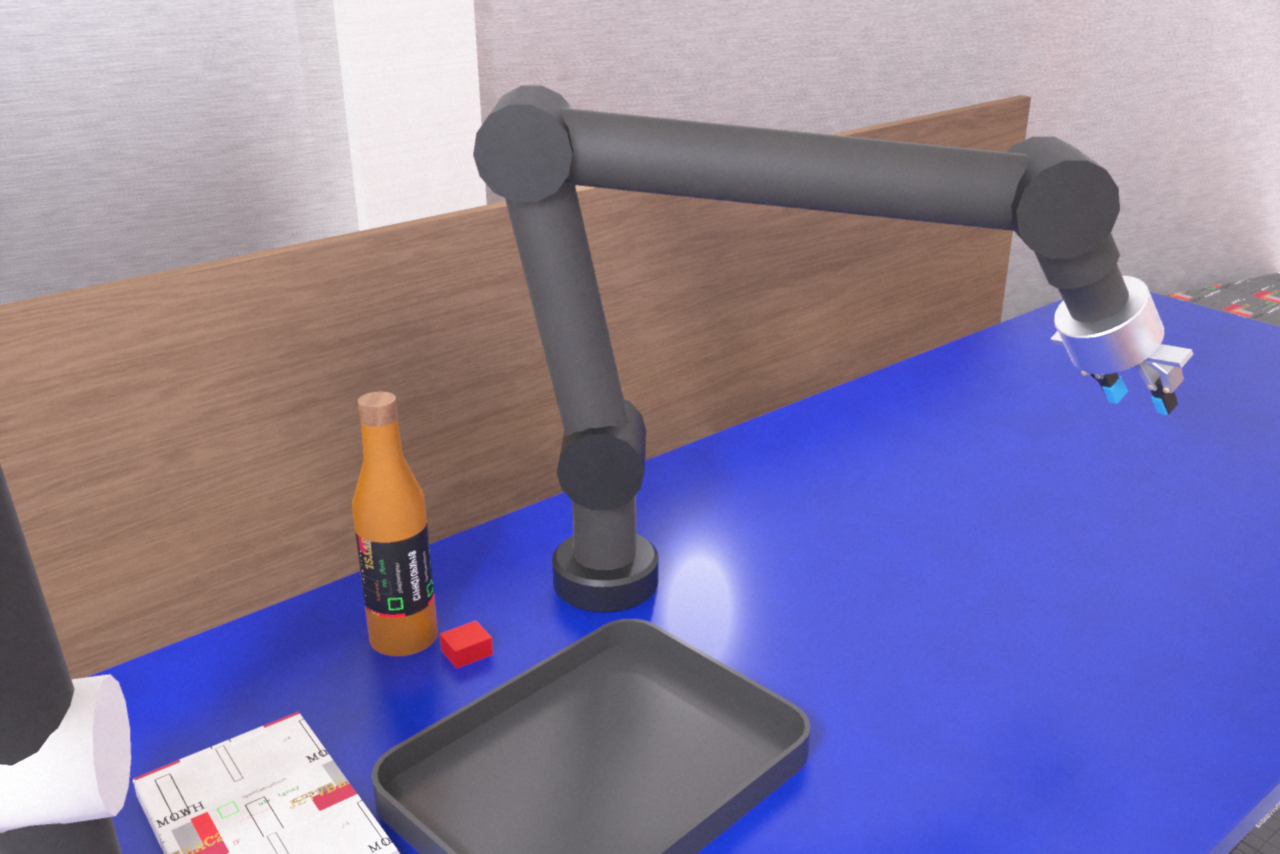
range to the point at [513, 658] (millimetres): 1012
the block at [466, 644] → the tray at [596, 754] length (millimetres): 167
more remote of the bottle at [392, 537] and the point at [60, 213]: point at [60, 213]
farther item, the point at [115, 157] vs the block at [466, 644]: point at [115, 157]
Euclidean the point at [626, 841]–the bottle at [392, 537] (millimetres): 314
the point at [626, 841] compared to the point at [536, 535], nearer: point at [626, 841]
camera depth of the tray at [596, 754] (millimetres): 899
